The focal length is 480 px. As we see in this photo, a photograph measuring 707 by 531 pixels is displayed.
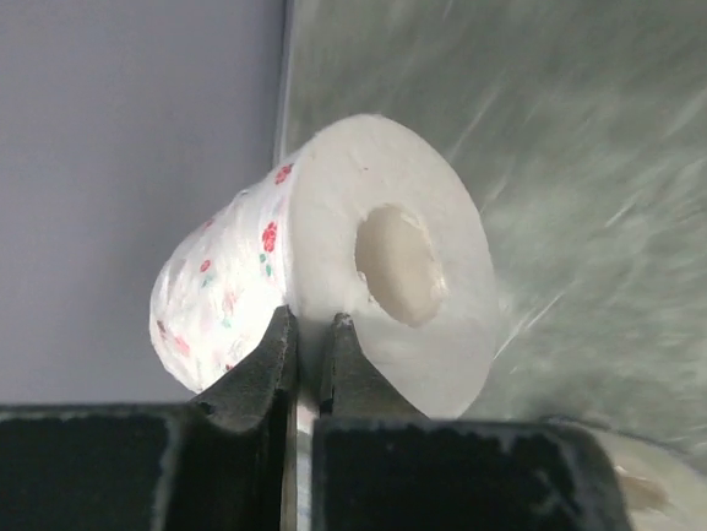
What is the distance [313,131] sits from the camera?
325mm

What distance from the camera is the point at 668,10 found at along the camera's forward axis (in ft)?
0.81

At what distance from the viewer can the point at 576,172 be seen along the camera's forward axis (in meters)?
0.28

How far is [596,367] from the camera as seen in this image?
1.028ft

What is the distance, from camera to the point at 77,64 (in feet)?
0.64

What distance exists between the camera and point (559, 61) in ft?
0.88

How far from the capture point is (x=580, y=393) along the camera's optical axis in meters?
0.32

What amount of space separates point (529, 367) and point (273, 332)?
258 millimetres

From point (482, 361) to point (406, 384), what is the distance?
0.04 metres

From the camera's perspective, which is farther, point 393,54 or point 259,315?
point 393,54

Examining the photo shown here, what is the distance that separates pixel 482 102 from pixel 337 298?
195 mm

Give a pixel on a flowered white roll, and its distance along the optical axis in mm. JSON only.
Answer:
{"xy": [319, 243], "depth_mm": 145}

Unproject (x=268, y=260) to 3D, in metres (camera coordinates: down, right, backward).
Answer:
(-0.001, -0.025, -0.143)

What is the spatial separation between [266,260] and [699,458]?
1.058 ft

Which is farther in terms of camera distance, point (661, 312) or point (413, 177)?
point (661, 312)

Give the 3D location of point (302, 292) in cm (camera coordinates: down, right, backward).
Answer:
(0.8, -1.5, -13.7)

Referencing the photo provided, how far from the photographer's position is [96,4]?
0.19 meters

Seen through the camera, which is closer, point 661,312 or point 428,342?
point 428,342
